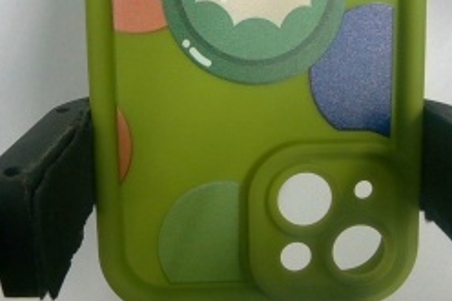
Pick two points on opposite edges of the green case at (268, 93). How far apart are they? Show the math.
Real size ≈ 6.8 cm
Endpoints: (92, 93), (421, 93)
Size in the image = 421 - 92 = 329 px
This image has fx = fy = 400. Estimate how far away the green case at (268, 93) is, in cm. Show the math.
Distance from the camera = focal length * real size / size in the image = 400 * 6.8 / 329 = 8.3 cm
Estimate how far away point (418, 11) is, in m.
0.082
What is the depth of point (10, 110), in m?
0.152
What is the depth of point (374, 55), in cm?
8.2
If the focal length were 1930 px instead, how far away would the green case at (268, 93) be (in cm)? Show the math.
Distance from the camera = focal length * real size / size in the image = 1930 * 6.8 / 329 = 39.9 cm
